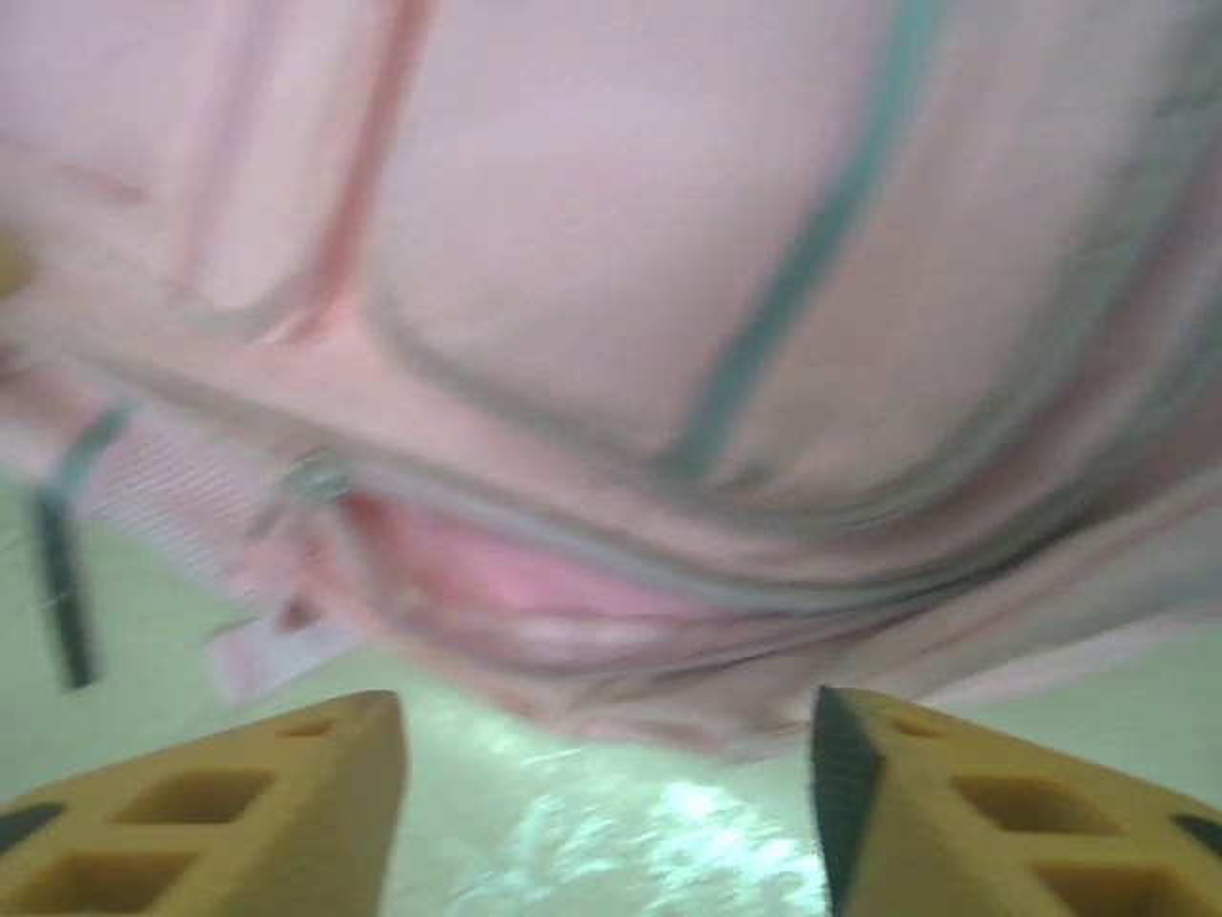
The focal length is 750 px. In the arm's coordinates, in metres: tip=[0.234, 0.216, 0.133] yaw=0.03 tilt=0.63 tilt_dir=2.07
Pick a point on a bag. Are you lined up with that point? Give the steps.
Bag: pixel (680, 363)
Spot straight below the gripper: (737, 623)
Error right in the picture ~ -0.004 m
Error up in the picture ~ 0.057 m
Picture right, in the arm's axes = (cos(yaw), sin(yaw)) = (cos(0.03), sin(0.03)) = (1.000, 0.030)
Picture up, in the arm's axes = (-sin(yaw), cos(yaw)) = (-0.030, 1.000)
Move = error right * picture right + error up * picture up = -0.004 * (1.000, 0.030) + 0.057 * (-0.030, 1.000) = (-0.006, 0.057) m
Target = tip + move = (0.234, 0.216) + (-0.006, 0.057) = (0.228, 0.273) m
Length of the move = sqrt((-0.006)**2 + 0.057**2) = 0.057 m
Lined up (within 0.02 m)? 0.057 >= 0.02, so no
